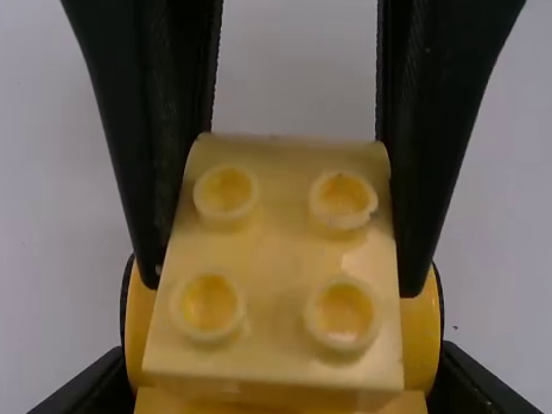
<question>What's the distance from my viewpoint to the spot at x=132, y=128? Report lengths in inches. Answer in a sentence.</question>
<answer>The spot at x=132, y=128 has a depth from the camera of 2.5 in.</answer>
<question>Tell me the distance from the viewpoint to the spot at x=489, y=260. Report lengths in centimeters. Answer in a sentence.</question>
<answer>The range from the camera to the spot at x=489, y=260 is 12.2 cm.</answer>
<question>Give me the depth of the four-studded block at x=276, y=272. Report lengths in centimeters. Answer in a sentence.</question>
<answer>The camera is separated from the four-studded block at x=276, y=272 by 6.8 cm.</answer>
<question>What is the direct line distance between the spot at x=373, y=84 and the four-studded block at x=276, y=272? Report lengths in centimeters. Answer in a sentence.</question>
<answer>A straight line from the spot at x=373, y=84 to the four-studded block at x=276, y=272 would be 11.7 cm long.</answer>
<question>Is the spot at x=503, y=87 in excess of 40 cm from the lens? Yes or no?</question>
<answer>no</answer>
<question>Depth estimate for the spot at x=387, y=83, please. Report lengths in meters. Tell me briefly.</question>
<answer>The spot at x=387, y=83 sits 0.084 m from the camera.</answer>
